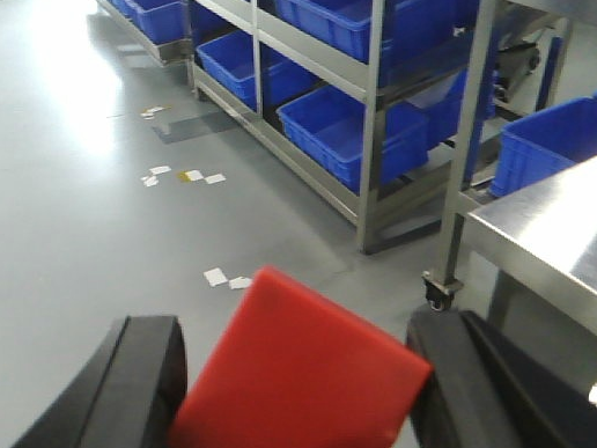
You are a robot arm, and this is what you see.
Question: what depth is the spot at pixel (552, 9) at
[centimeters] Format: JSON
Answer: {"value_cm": 96.8}

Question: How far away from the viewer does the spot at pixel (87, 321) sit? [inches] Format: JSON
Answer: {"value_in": 58.4}

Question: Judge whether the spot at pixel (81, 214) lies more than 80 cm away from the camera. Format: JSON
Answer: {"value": true}

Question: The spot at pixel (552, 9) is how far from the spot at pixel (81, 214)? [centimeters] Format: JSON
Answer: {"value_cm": 147.4}

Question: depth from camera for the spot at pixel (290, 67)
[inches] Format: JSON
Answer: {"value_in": 82.5}

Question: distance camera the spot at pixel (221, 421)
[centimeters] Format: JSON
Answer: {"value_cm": 10.4}

